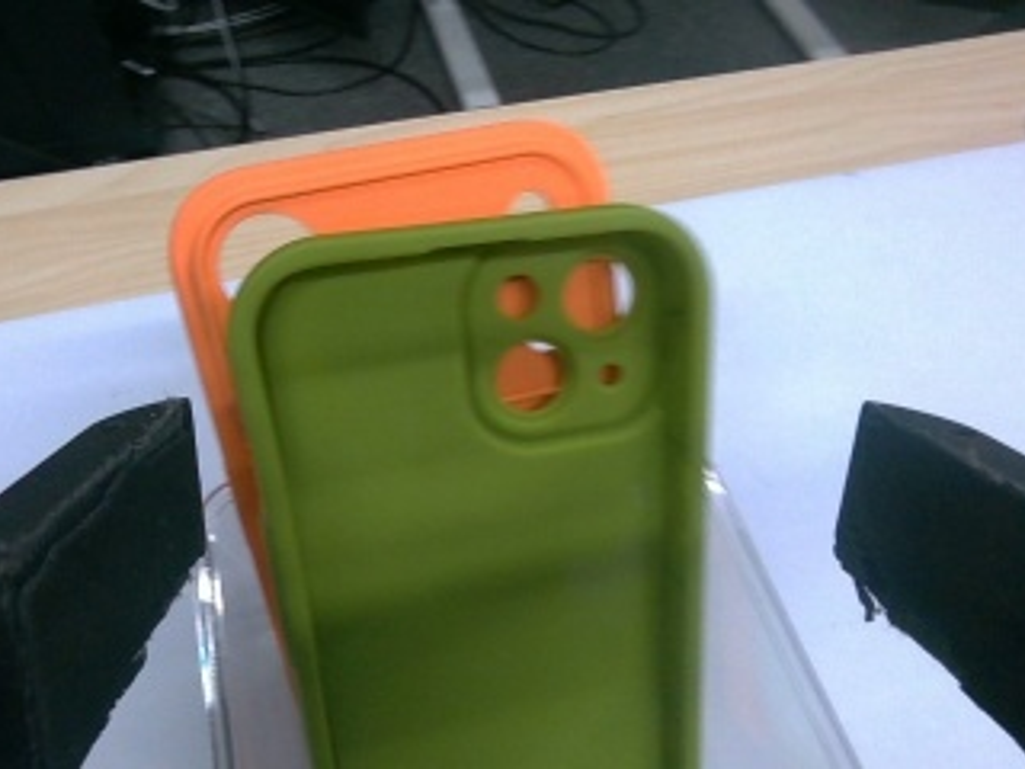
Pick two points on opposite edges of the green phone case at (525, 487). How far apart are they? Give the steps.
True size ≈ 7.8 cm
Edge pixels: (261, 487), (703, 487)
Size in the image = 703 - 261 = 442 px
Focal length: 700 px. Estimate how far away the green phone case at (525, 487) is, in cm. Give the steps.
Distance from the camera = focal length × true size / size in the image = 700 × 7.8 / 442 = 12.4 cm
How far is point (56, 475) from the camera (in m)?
0.07
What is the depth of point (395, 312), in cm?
11.4
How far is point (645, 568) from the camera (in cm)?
13.4
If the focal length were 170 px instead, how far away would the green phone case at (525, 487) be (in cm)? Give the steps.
Distance from the camera = focal length × true size / size in the image = 170 × 7.8 / 442 = 3.0 cm
